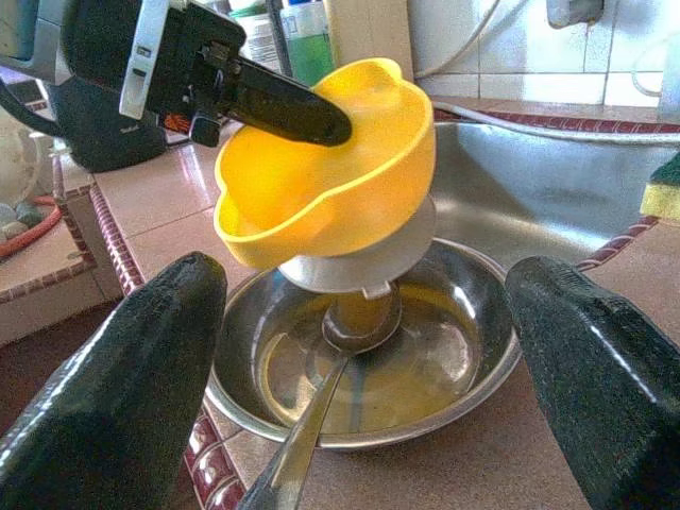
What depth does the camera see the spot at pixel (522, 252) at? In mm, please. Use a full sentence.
The spot at pixel (522, 252) lies at roughly 532 millimeters from the camera.
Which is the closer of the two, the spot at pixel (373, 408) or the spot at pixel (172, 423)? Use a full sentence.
In the comparison between the spot at pixel (373, 408) and the spot at pixel (172, 423), the closer to the camera is the spot at pixel (172, 423).
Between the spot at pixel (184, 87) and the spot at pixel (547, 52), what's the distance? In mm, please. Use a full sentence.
The distance of the spot at pixel (184, 87) from the spot at pixel (547, 52) is about 522 millimeters.
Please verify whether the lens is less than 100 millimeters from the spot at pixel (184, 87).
No.
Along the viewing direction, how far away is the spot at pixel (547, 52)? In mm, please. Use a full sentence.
The photo places the spot at pixel (547, 52) at a depth of 544 millimeters.
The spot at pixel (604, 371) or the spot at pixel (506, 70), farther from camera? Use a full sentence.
From the camera's viewpoint, the farther of the spot at pixel (604, 371) and the spot at pixel (506, 70) is the spot at pixel (506, 70).
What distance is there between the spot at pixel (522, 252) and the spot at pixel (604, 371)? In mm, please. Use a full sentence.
Taking depth into account, the spot at pixel (522, 252) and the spot at pixel (604, 371) are 504 millimeters apart.
